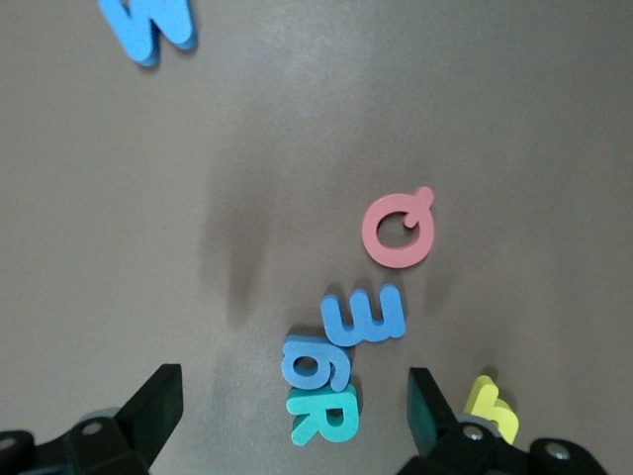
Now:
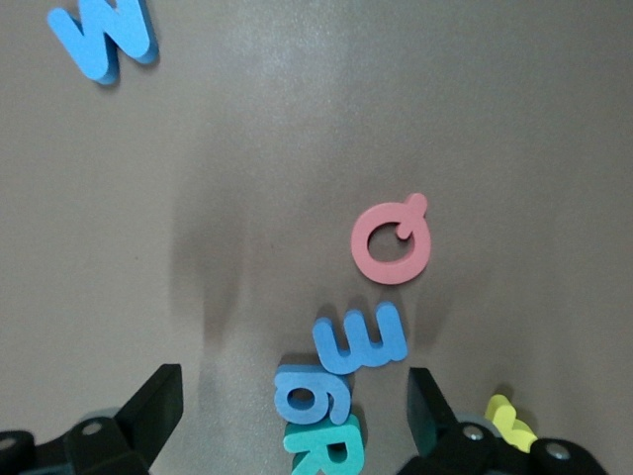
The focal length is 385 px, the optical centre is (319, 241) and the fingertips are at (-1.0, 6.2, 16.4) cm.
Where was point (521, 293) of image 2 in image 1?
[513, 284]
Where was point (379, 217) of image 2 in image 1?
[389, 206]
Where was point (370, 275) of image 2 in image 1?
[377, 259]
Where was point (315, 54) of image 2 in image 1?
[341, 53]
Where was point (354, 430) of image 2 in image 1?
[351, 398]
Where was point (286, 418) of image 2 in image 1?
[290, 382]
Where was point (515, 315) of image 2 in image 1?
[506, 304]
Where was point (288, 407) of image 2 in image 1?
[293, 373]
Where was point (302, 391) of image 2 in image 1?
[307, 359]
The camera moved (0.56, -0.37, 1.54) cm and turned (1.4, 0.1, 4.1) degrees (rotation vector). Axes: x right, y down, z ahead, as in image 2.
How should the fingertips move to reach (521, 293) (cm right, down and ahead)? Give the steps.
Same point in image 1: (513, 284)
Lens distortion: small
With the camera's turn undone = (513, 284) rotated by (-1.4, -0.1, -4.1) degrees = (516, 280)
Parallax in y = 280 - 293 = -13 px
Pixels from centre = 280 - 241 = 39 px
Depth = (focal length * move down - pixels from centre * move ahead) / parallax = (385 * (-0.37) - 39 * 1.54) / (-13) = (-142.45 - 60.06) / (-13) = -202.51 / (-13) = 15.6 cm
Right of the camera = (x - centre x) * depth / focal length = (521 - 319) * 15.6 / 385 = 8.2 cm
Down from the camera = (y - centre y) * depth / focal length = (293 - 241) * 15.6 / 385 = 2.1 cm
Offset = (right, down, depth) - fingertips = (8.2, 2.1, 15.6) - (-1.0, 6.2, 16.4) = (9.2, -4.1, -0.8) cm
Between the fingers? no
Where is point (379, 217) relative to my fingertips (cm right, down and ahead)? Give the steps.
Same point in image 1: (389, 206)
Lens distortion: small
With the camera's turn undone = (389, 206) rotated by (-1.4, -0.1, -4.1) degrees = (386, 211)
Parallax in x = 386 - 379 = 7 px, too small to triangulate
Estimated depth ≈ 15.3 cm
Right of the camera = (x - centre x) * depth / focal length = (379 - 319) * 15.3 / 385 = 2.4 cm
Down from the camera = (y - centre y) * depth / focal length = (217 - 241) * 15.3 / 385 = -1.0 cm
Offset = (right, down, depth) - fingertips = (2.4, -1.0, 15.3) - (-1.0, 6.2, 16.4) = (3.4, -7.2, -1.1) cm
Between the fingers? no
